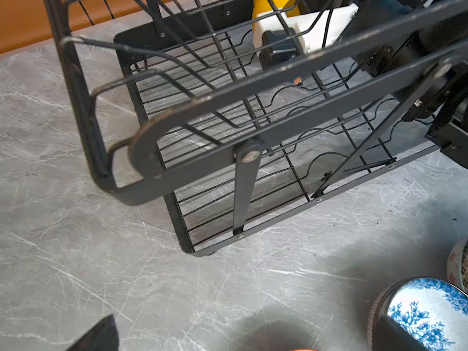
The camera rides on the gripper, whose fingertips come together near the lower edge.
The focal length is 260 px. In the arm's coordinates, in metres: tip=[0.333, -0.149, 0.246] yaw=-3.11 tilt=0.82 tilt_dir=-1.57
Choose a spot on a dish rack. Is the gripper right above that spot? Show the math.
Dish rack: pixel (252, 142)
Spot straight below the gripper: (239, 299)
Error right in the image ~ 0.003 m
Error up in the image ~ 0.064 m
Image right, in the arm's axes = (cos(yaw), sin(yaw)) = (cos(-3.11), sin(-3.11)) = (-1.000, -0.032)
Image up, in the arm's axes = (-sin(yaw), cos(yaw)) = (0.032, -1.000)
Move = error right * image right + error up * image up = 0.003 * (-1.000, -0.032) + 0.064 * (0.032, -1.000) = (-0.001, -0.064) m
Target = tip + move = (0.333, -0.149) + (-0.001, -0.064) = (0.332, -0.213) m
Distance to move = sqrt((-0.001)**2 + (-0.064)**2) = 0.064 m
Lined up (within 0.02 m)? 0.064 >= 0.02, so no
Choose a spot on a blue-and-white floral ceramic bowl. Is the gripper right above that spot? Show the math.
Blue-and-white floral ceramic bowl: pixel (441, 317)
Spot straight below the gripper: (239, 299)
Error right in the image ~ 0.215 m
Error up in the image ~ -0.018 m
Image right, in the arm's axes = (cos(yaw), sin(yaw)) = (cos(-3.11), sin(-3.11)) = (-1.000, -0.032)
Image up, in the arm's axes = (-sin(yaw), cos(yaw)) = (0.032, -1.000)
Move = error right * image right + error up * image up = 0.215 * (-1.000, -0.032) + (-0.018) * (0.032, -1.000) = (-0.216, 0.011) m
Target = tip + move = (0.333, -0.149) + (-0.216, 0.011) = (0.117, -0.138) m
Distance to move = sqrt((-0.216)**2 + 0.011**2) = 0.216 m
Lined up (within 0.02 m)? 0.216 >= 0.02, so no
